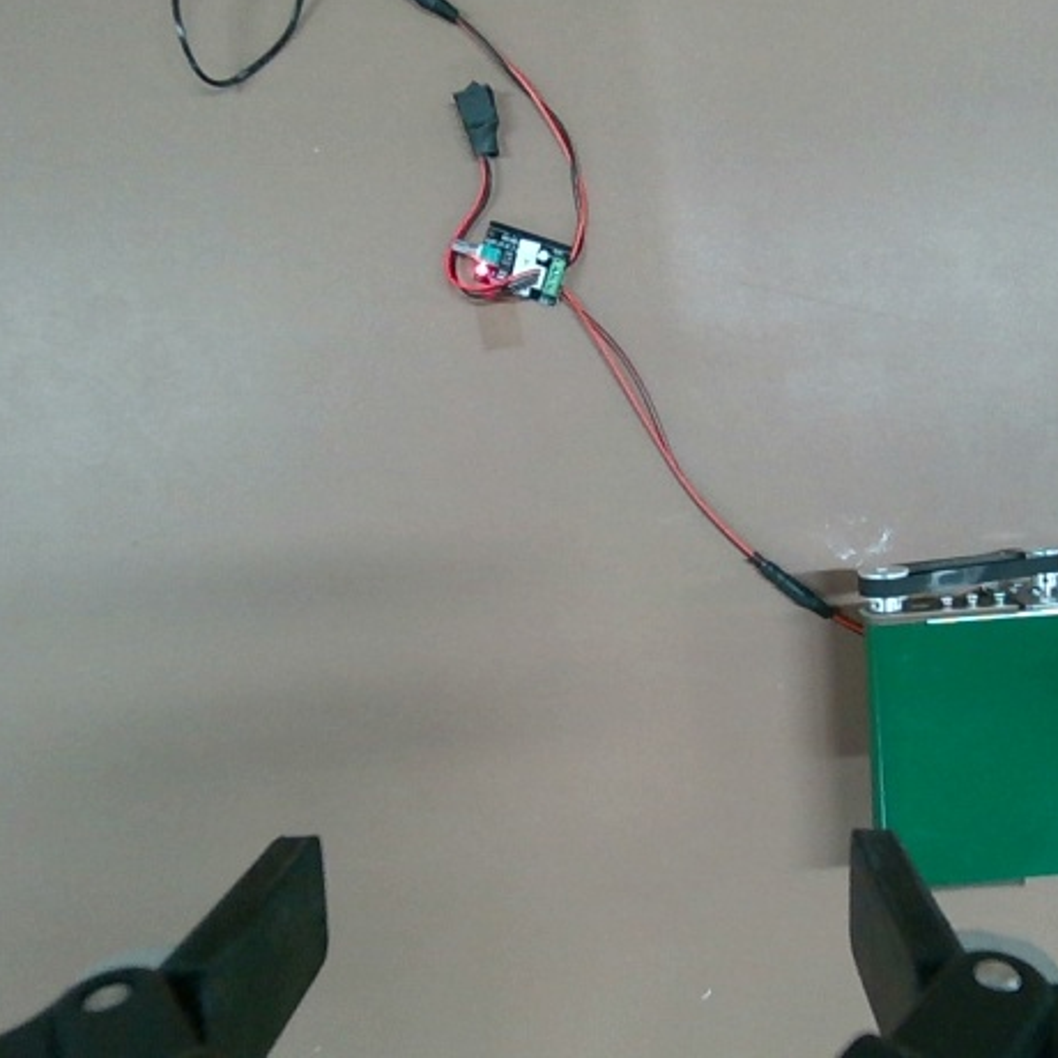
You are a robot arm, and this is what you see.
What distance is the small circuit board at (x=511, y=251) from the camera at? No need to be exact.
0.50 metres
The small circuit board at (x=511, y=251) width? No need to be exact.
0.03 metres
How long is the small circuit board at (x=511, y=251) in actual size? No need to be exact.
0.05 metres
